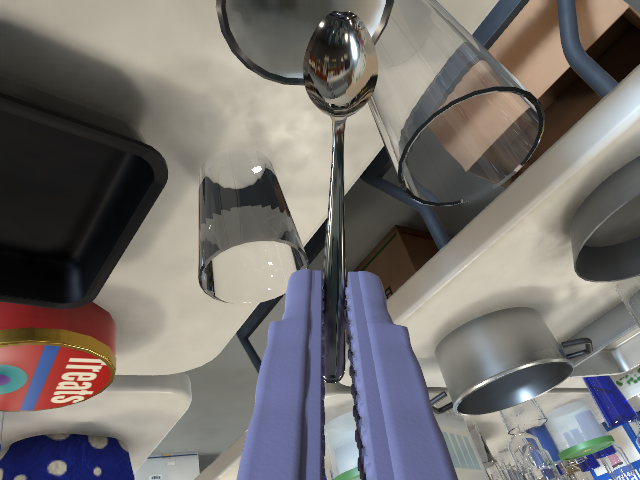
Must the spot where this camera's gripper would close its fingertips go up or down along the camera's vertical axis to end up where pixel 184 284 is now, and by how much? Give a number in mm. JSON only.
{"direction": "down", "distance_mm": 28}

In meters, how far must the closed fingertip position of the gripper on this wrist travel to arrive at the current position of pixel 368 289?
0.021

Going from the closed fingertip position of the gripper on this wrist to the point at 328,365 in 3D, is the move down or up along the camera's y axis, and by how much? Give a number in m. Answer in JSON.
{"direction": "down", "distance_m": 0.024}

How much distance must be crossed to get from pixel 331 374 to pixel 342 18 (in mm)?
135

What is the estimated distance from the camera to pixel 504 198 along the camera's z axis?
22.34 inches

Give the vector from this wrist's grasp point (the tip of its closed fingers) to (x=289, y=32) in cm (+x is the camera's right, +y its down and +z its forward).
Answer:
(-2.2, -13.2, 9.5)

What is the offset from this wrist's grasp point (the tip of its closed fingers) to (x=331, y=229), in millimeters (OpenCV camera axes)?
(-1, -22, 1)

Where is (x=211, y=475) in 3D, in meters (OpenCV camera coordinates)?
(-0.252, 0.547, 1.113)

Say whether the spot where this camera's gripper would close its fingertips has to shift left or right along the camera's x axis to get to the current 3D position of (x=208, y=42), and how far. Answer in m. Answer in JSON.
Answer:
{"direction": "left", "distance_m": 0.076}

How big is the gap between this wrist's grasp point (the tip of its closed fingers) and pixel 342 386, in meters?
0.740

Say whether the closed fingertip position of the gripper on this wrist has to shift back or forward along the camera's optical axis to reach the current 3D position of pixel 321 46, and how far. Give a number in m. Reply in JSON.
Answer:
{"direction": "forward", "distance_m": 0.021}

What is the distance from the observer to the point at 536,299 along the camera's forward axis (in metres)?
0.735

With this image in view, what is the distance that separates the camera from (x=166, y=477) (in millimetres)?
2970

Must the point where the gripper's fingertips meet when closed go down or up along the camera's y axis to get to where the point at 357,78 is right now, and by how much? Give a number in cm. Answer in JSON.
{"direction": "up", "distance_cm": 8.1}

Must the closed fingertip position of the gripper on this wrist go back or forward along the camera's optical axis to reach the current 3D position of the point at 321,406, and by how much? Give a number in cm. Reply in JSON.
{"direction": "back", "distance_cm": 7.0}

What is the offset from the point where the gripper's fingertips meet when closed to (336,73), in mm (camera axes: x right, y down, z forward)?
(2, -84, 22)

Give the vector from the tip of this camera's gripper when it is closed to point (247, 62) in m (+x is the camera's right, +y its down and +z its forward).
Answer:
(-0.039, -0.101, 0.055)

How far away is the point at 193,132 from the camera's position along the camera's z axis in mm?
354
